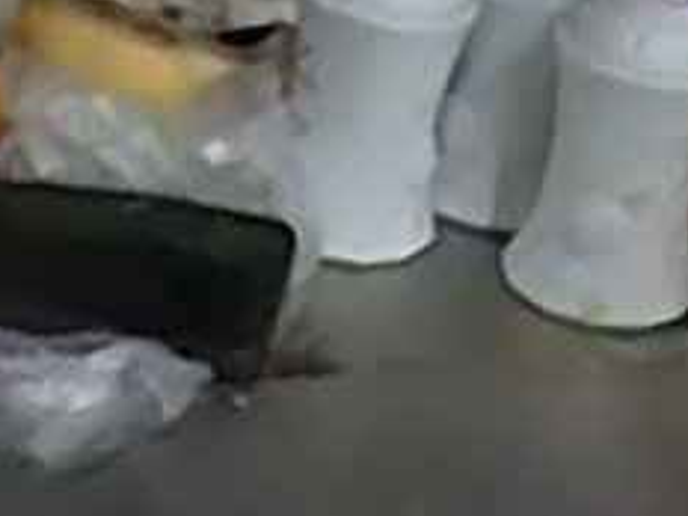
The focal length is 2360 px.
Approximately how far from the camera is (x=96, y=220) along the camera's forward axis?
717 millimetres

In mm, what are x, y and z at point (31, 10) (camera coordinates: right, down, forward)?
(-103, -82, 774)

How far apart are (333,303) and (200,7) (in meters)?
0.20

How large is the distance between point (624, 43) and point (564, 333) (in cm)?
9.5

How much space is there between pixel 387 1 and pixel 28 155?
0.394ft

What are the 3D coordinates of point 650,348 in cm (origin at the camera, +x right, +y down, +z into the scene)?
(9.5, 2.8, 74.6)

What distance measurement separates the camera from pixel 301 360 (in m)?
0.69

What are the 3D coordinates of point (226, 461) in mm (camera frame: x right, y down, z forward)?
(-32, 55, 642)

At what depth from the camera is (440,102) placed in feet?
2.50

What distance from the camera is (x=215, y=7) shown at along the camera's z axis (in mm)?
857

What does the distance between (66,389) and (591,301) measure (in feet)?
0.59

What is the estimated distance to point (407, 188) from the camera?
0.75m

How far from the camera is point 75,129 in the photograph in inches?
28.88

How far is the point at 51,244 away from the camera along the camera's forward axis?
704 mm

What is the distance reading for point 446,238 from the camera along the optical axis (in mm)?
772

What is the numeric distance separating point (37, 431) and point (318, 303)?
113 millimetres

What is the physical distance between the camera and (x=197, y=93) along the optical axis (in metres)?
0.74

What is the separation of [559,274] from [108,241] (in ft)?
0.47
